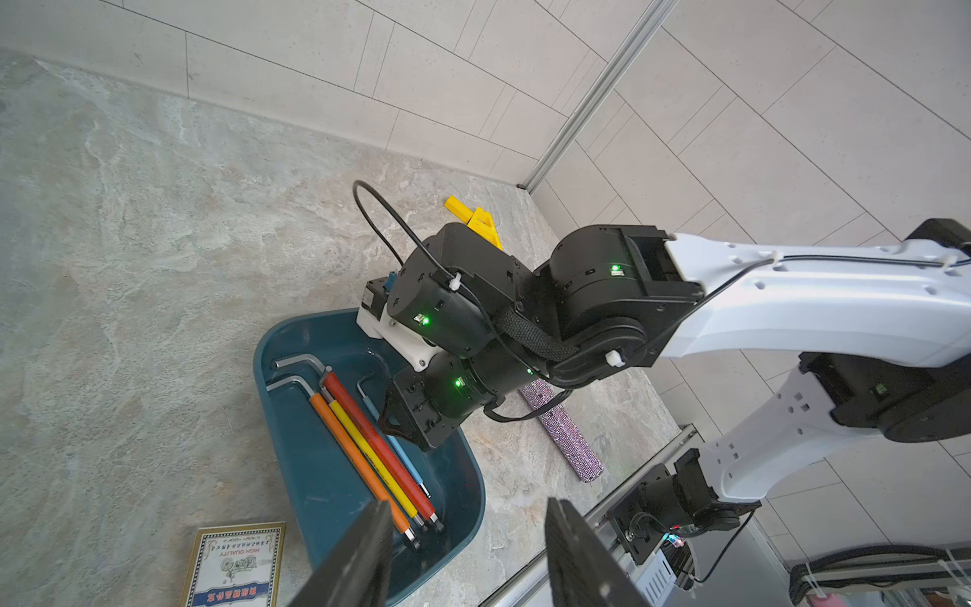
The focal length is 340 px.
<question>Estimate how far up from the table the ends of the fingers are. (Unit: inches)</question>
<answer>I'd estimate 10.5 inches.</answer>
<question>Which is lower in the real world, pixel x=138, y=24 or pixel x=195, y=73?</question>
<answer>It's pixel x=195, y=73.</answer>
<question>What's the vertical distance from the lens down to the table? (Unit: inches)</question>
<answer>It's 14.1 inches up.</answer>
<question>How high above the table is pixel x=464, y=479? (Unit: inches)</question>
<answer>It's 1.6 inches up.</answer>
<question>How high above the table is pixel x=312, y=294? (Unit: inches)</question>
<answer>Its height is 0.0 inches.</answer>
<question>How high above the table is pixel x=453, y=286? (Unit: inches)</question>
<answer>Its height is 9.0 inches.</answer>
